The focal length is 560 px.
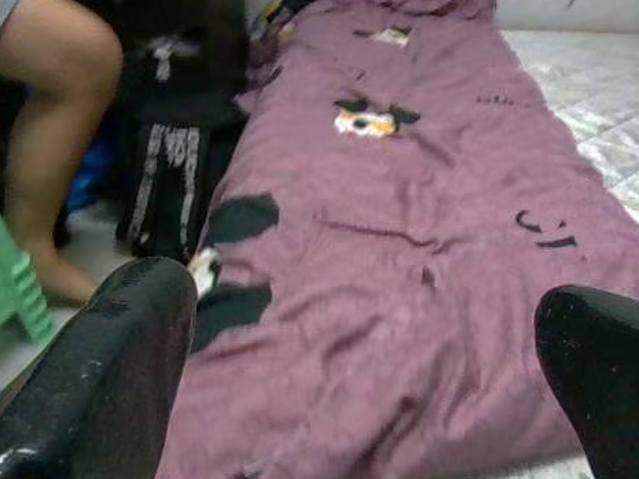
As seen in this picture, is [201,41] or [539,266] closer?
[539,266]

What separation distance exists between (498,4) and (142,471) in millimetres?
1468

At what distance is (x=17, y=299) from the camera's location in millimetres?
865

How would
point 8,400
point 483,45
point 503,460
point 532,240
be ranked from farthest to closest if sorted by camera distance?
point 483,45, point 532,240, point 503,460, point 8,400

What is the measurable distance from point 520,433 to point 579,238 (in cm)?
23.7

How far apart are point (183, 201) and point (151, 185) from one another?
6.4 centimetres

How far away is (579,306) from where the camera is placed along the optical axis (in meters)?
0.087

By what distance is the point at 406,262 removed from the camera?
0.456 m

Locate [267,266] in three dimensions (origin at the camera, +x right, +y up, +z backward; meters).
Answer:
(-0.041, -0.022, -0.437)

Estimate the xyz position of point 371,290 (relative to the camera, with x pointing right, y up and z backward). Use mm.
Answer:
(36, -35, -381)

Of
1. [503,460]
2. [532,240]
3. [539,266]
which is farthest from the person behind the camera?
[532,240]

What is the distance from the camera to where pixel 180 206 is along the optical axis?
1076 mm

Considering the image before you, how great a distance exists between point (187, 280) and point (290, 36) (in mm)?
1170

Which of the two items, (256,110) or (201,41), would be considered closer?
(256,110)

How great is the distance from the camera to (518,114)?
75.3cm

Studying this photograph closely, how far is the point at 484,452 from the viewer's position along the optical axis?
0.279 m

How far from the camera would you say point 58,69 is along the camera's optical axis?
794mm

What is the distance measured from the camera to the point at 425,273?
0.350m

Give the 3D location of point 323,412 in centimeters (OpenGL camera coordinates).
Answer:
(0.2, -8.5, -26.7)

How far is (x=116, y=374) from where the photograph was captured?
6.5 cm

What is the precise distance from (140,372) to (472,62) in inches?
38.07

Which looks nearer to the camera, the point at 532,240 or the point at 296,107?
the point at 532,240

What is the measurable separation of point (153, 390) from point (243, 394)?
212 mm
